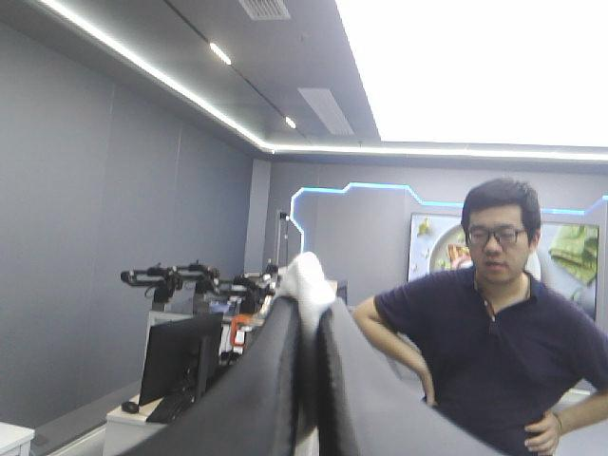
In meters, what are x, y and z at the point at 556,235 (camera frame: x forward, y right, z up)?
(5.231, 2.795, -0.320)

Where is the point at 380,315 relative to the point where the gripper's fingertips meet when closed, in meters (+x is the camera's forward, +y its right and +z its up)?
(1.302, 0.233, -0.300)

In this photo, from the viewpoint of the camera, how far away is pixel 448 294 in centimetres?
133.2

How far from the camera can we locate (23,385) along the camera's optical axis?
295.0 centimetres

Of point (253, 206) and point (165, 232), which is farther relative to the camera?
point (253, 206)

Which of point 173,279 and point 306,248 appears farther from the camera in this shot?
point 306,248

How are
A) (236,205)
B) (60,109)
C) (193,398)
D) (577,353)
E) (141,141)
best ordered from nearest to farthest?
(577,353), (193,398), (60,109), (141,141), (236,205)

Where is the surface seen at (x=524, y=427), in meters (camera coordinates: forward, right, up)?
(1.260, 0.590, -0.588)

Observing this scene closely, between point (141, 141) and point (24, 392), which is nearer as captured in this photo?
point (24, 392)

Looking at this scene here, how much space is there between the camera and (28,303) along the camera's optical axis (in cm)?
293.2

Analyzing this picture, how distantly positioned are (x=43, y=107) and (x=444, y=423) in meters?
3.333

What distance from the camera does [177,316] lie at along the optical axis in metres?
3.102

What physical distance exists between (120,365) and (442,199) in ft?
13.327

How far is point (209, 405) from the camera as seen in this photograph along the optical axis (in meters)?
0.072

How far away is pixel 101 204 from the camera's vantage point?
3490mm

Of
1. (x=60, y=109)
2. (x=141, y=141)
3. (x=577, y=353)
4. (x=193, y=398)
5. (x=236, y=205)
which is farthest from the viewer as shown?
(x=236, y=205)

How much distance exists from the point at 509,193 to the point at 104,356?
3443mm

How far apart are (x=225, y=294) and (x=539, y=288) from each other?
2.347 m

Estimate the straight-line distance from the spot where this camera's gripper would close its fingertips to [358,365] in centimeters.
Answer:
3.8

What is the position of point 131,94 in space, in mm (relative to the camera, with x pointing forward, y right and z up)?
(3732, -1355, 883)

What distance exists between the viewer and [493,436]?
126.2 centimetres

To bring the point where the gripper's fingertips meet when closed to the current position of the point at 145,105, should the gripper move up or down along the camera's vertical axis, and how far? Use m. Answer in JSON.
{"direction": "up", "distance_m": 0.867}

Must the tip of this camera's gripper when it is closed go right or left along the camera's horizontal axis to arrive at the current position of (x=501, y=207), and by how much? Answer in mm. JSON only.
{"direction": "right", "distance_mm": 504}

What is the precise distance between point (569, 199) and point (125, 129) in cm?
469.9

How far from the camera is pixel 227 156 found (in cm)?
553.2

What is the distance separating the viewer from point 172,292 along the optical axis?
326.0cm

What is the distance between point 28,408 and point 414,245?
168.55 inches
